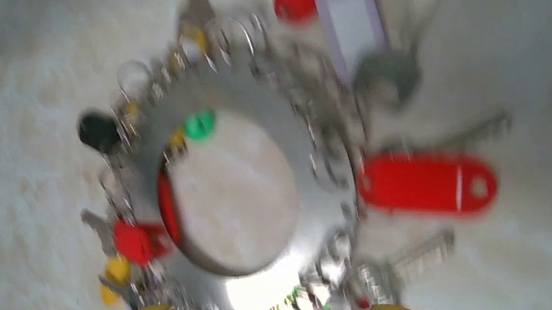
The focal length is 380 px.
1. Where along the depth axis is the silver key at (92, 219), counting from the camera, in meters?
about 0.269 meters
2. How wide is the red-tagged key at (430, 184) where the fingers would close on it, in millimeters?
about 21 millimeters
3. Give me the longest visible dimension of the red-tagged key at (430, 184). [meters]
about 0.050 meters
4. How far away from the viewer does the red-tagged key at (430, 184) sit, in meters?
about 0.139 meters
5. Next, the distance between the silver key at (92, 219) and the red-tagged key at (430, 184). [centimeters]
about 22.8 centimeters
